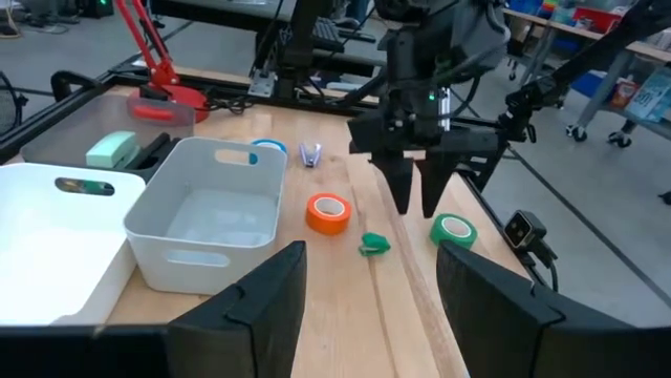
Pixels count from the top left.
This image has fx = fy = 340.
Measured sideways from the fingers, the position of the green tape at (453, 229) is 15.1 cm to the right.
The remaining forward travel before the fingers are even with the green tape at (453, 229) is 33.7 cm.
